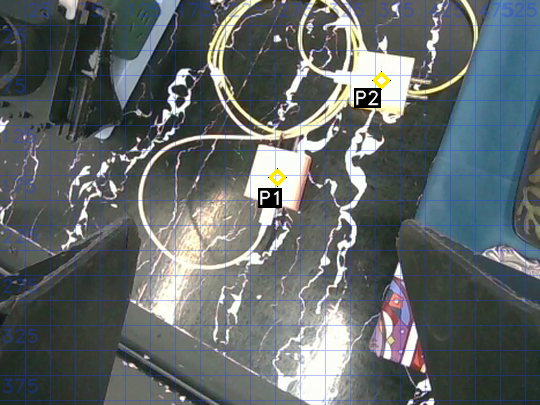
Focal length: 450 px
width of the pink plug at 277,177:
0.043 m
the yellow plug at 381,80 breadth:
0.042 m
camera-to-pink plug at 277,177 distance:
0.345 m
